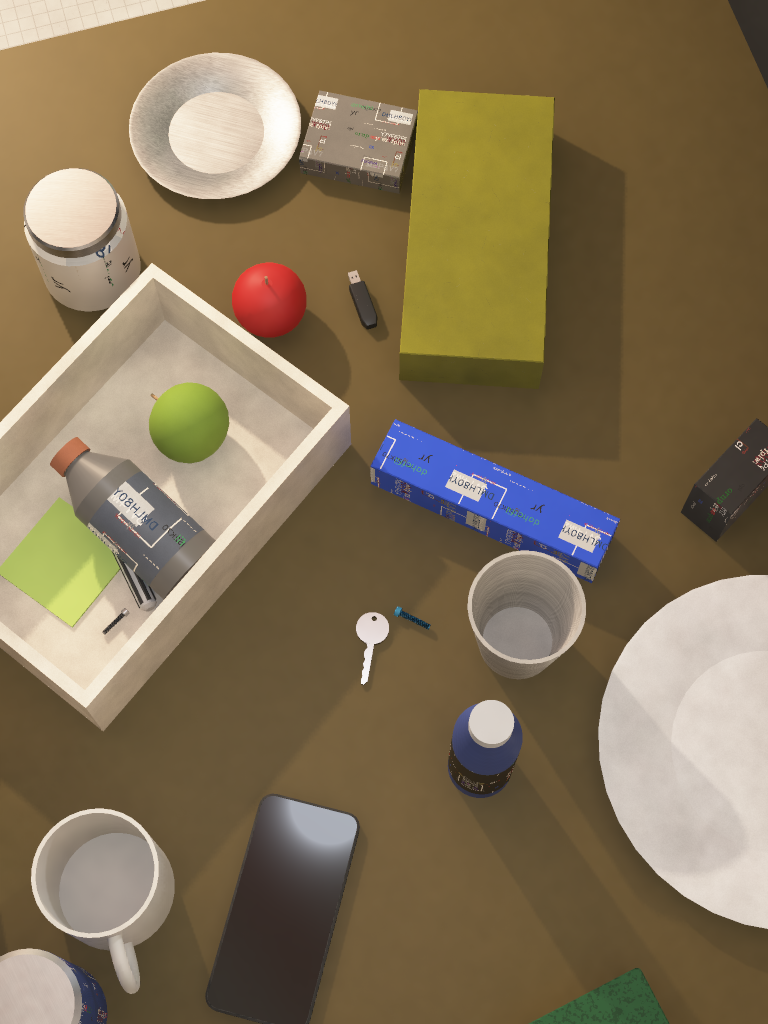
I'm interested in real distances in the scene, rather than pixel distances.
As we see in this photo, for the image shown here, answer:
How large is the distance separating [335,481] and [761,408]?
35.2 cm

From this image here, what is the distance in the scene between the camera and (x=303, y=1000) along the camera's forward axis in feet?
3.735

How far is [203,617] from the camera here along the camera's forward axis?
4.090 feet

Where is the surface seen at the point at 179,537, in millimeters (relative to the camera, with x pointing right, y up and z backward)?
(-153, -19, -1200)

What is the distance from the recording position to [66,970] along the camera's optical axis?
104.9 centimetres

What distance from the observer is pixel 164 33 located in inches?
56.60

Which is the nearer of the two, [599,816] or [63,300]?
[599,816]

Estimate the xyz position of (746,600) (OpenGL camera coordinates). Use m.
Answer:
(0.279, -0.068, -1.235)

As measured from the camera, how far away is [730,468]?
48.11 inches

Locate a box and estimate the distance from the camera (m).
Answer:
(359, 142), 1.367 m

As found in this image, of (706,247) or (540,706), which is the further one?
(706,247)

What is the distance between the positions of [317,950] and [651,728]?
29.6cm

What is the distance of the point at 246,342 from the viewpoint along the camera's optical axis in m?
1.246

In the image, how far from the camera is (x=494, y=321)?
4.198 feet

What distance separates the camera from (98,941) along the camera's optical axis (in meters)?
1.100

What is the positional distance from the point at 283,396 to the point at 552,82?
391 millimetres

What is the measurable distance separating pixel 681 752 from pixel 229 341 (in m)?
0.470

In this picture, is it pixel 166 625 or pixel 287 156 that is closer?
pixel 166 625
